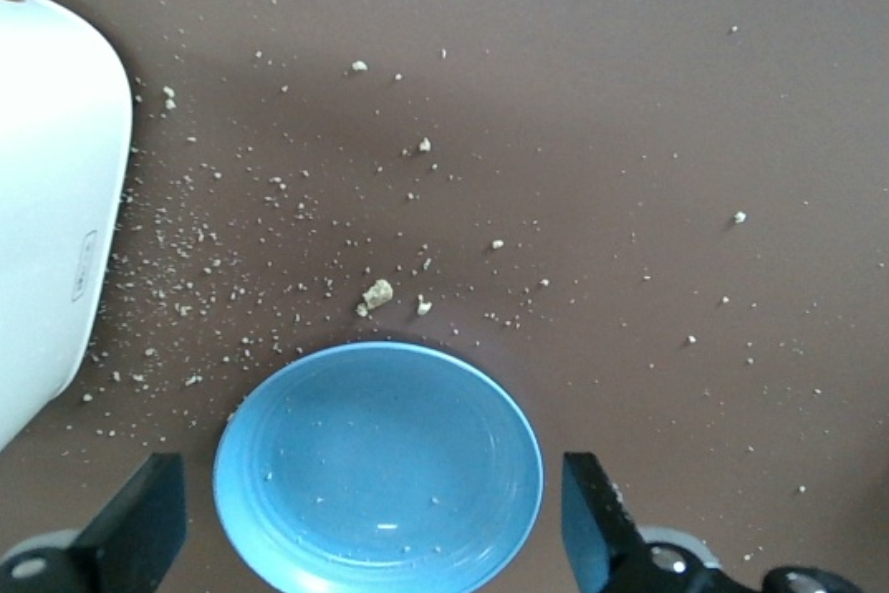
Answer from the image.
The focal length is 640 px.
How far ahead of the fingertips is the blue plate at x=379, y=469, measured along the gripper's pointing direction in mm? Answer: 229
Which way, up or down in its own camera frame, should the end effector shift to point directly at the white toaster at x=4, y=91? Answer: up
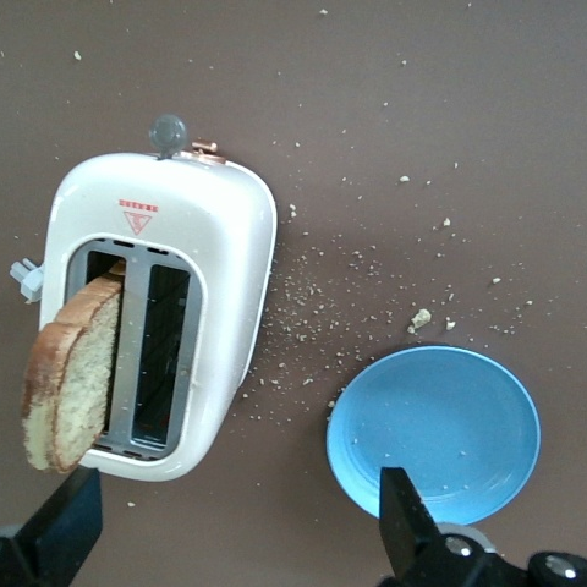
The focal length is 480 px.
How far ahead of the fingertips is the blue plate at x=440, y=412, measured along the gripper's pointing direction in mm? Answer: 289
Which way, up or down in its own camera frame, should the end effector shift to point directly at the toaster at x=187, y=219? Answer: up
